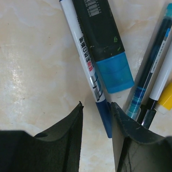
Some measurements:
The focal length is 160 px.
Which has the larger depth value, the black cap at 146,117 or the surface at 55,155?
The black cap at 146,117
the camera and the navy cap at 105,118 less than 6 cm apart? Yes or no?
No
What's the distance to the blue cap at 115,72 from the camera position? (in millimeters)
133 mm
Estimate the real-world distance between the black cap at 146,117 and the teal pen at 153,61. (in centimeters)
6 cm
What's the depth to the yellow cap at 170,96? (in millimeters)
141 mm
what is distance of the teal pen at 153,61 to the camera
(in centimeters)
14 cm
